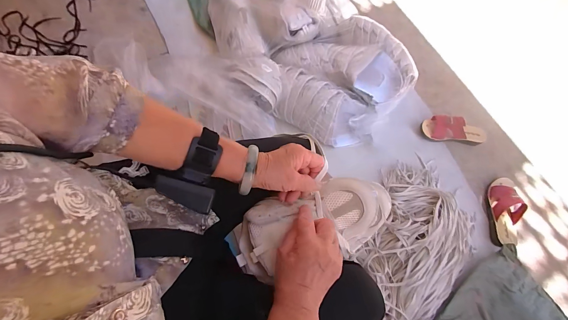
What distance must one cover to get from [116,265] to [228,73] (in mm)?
649

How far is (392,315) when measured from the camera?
27.15 inches

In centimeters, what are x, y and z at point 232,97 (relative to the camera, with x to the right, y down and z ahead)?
(-14.4, -17.4, 75.4)

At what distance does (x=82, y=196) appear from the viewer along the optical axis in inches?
8.23

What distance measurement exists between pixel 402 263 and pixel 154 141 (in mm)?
710

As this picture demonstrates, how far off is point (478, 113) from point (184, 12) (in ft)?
3.925

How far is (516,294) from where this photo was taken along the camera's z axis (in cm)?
82.5

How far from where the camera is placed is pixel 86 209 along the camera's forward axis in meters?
0.208

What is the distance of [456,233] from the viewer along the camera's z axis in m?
0.757

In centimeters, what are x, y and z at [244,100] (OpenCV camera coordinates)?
(-11.0, -16.4, 75.1)

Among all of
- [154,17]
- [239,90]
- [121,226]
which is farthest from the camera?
[154,17]

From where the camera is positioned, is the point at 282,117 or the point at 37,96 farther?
the point at 282,117

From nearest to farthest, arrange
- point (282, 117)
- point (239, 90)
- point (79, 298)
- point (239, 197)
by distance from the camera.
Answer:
point (79, 298), point (239, 197), point (239, 90), point (282, 117)

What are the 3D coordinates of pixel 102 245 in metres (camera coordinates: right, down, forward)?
(-0.137, 0.064, 0.204)

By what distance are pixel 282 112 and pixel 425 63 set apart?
672 mm

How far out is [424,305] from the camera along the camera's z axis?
0.720 m

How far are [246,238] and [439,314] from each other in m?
0.698

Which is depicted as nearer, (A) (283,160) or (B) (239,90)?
(A) (283,160)

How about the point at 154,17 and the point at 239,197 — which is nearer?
the point at 239,197

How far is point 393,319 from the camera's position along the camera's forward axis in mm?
686

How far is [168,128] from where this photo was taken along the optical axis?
0.296 m

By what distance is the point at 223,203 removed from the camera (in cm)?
44.3

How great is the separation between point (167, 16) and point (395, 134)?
0.983 m
